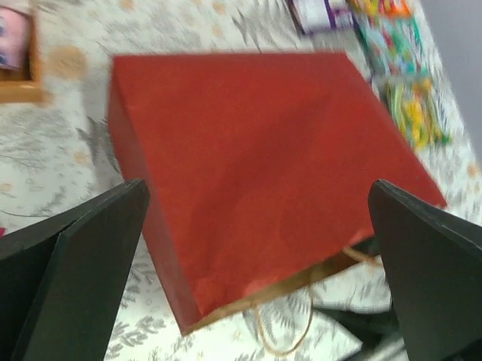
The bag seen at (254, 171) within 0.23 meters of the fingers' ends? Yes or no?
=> Yes
